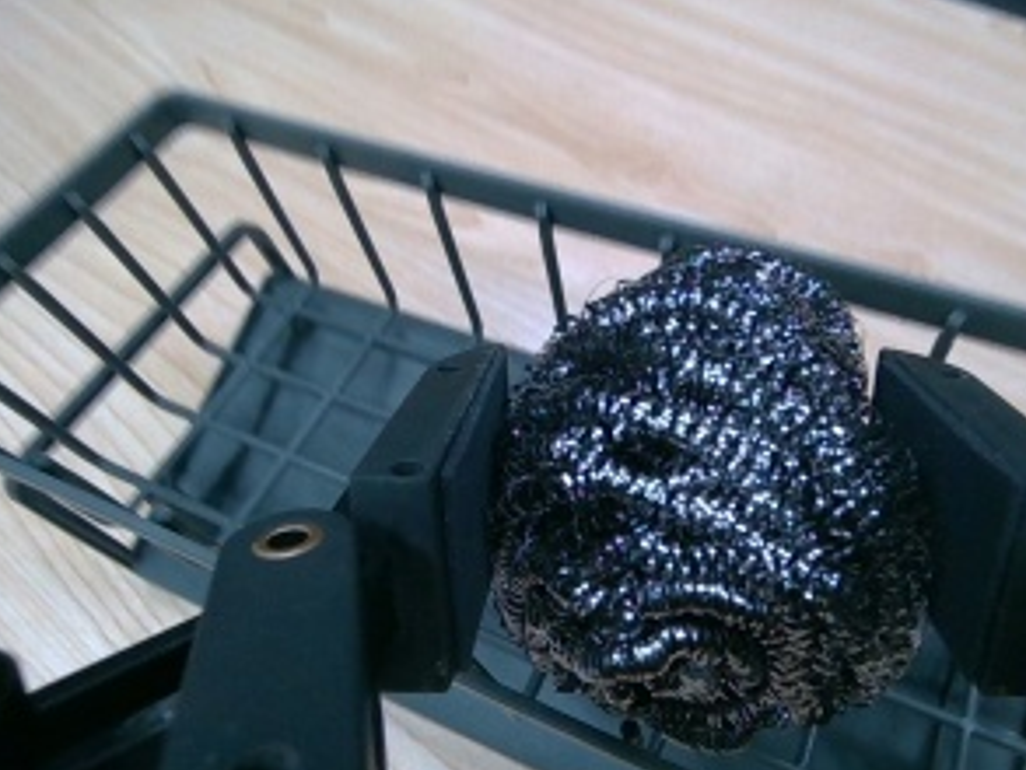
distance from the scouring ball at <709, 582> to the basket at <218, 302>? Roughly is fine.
Roughly 26 centimeters in a straight line.
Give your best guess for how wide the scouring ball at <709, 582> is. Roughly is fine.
Roughly 5 centimeters.
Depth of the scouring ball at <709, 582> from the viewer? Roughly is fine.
Around 8 centimeters.
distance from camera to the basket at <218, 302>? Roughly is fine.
28 centimeters, roughly.
